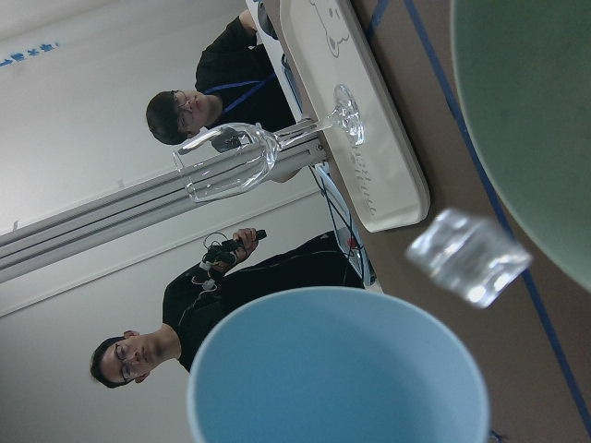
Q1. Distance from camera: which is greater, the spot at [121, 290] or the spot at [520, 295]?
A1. spot at [121, 290]

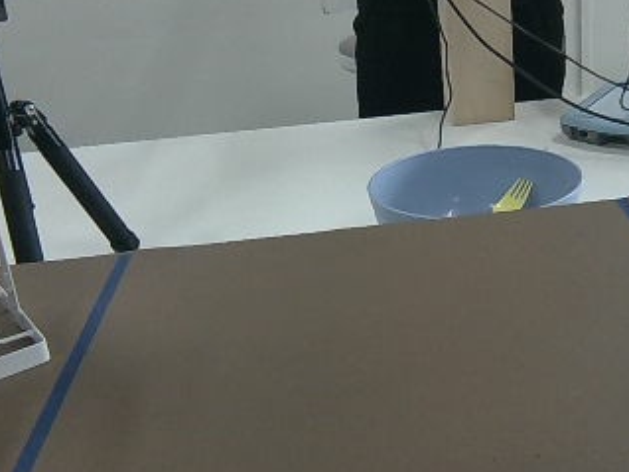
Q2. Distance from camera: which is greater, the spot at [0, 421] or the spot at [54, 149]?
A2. spot at [54, 149]

